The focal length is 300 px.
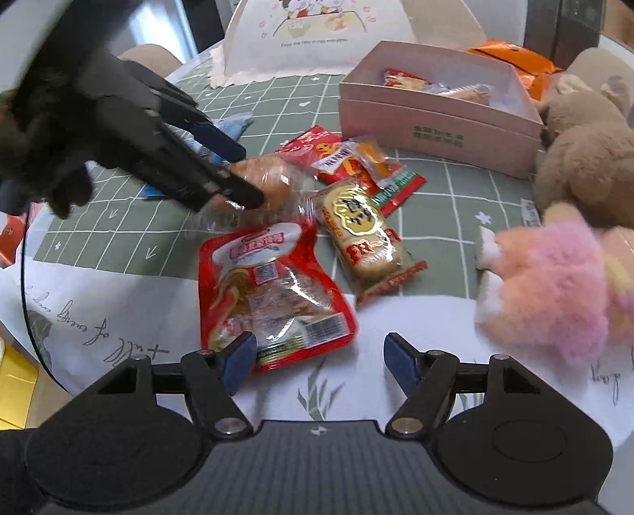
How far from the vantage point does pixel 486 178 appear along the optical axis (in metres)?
0.25

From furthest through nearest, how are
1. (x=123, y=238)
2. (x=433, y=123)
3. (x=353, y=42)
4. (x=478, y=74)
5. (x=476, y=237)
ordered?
(x=353, y=42) → (x=478, y=74) → (x=123, y=238) → (x=433, y=123) → (x=476, y=237)

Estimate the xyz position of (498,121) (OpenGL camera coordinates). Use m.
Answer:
(0.161, 0.122, -0.209)

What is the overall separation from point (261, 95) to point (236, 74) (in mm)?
135

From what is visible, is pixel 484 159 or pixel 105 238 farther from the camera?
pixel 105 238

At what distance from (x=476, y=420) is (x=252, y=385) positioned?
0.468ft

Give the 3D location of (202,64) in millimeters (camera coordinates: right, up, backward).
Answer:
(-308, 523, -641)

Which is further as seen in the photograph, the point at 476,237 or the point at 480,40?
the point at 480,40

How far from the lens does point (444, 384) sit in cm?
7.0

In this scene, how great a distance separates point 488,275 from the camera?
0.540 feet

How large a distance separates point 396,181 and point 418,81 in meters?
0.22

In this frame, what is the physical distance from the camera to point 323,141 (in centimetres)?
28.9

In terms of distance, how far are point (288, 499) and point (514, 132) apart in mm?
294

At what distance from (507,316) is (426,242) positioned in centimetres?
8.5

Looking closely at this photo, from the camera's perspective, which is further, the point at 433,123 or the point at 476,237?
the point at 433,123

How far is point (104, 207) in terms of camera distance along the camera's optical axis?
307mm

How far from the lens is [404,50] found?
34.0cm

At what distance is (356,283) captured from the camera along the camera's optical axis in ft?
0.64

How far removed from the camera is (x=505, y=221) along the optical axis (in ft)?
0.70

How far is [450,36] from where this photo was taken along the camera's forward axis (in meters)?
0.46

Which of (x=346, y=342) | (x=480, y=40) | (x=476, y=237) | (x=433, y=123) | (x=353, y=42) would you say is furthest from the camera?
(x=480, y=40)

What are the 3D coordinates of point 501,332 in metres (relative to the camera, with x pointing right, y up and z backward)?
(0.112, -0.045, -0.152)

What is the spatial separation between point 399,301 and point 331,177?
4.94 inches
